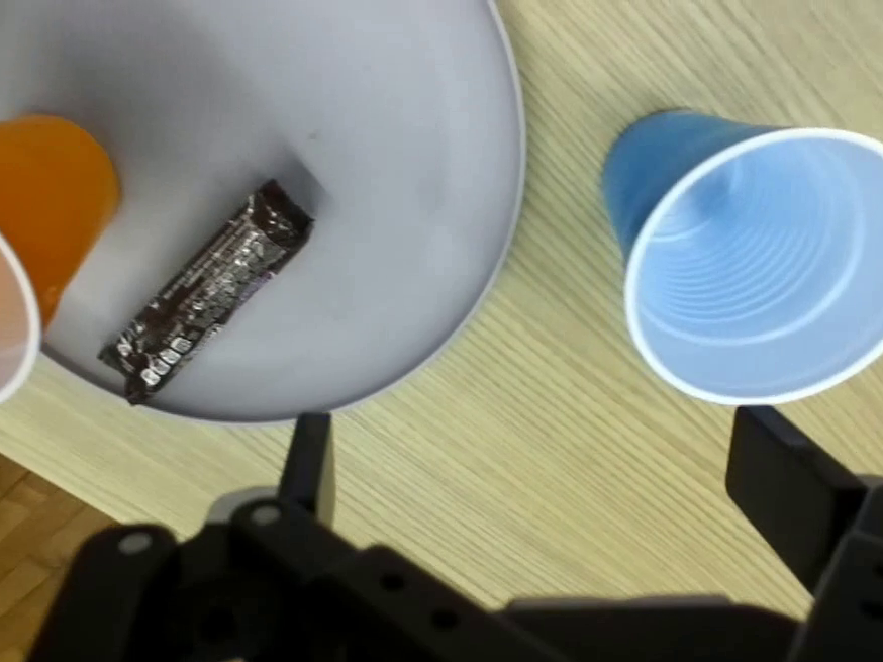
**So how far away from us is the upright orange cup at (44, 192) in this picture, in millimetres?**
262 millimetres.

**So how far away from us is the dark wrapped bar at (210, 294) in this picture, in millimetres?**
329 millimetres.

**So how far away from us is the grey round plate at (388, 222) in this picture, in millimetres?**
339 millimetres.

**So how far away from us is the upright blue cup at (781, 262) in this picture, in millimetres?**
284 millimetres.

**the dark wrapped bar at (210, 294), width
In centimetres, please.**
3.0 centimetres.

